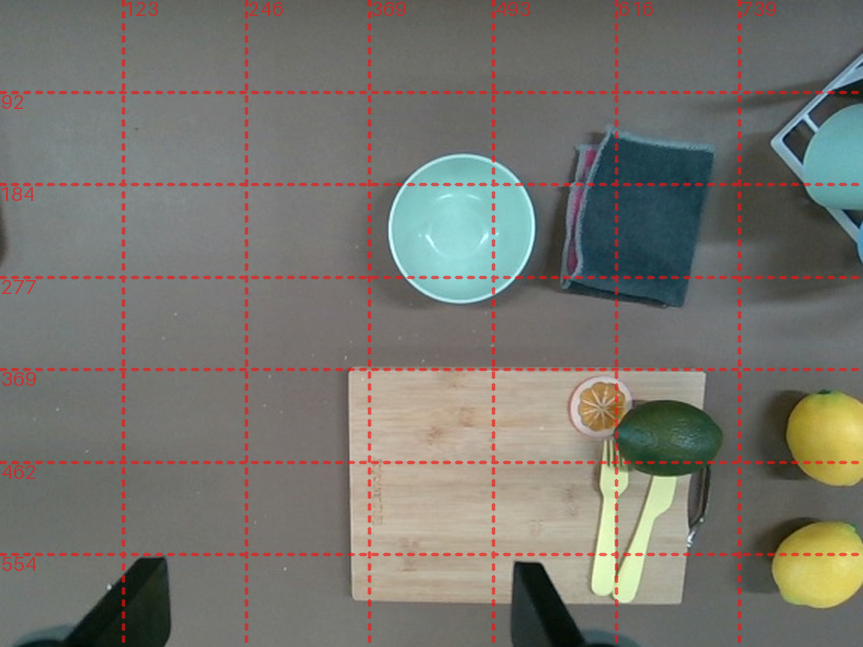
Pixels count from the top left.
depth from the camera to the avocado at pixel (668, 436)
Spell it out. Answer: forty-eight centimetres
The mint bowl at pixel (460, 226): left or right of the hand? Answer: right
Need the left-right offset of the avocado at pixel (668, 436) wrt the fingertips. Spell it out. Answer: twenty-five centimetres to the right
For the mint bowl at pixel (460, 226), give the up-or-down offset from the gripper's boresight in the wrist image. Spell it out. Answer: fourteen centimetres up
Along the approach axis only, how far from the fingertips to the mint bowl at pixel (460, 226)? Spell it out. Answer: thirty-seven centimetres
